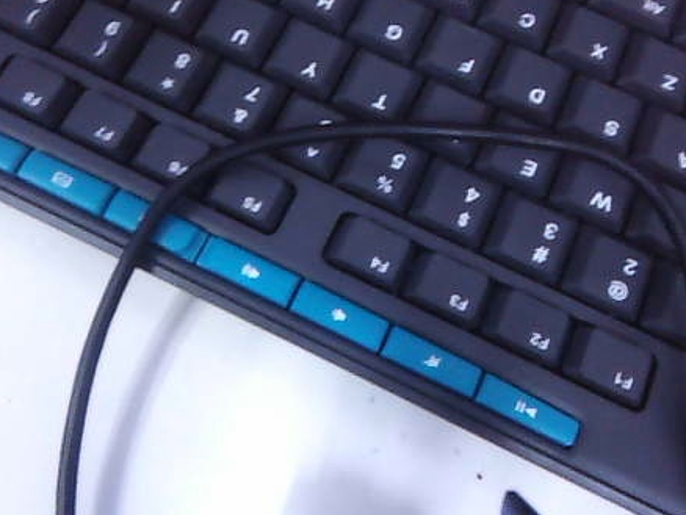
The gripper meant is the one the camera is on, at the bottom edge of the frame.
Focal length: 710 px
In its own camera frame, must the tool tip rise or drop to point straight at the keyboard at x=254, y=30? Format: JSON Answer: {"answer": "up"}
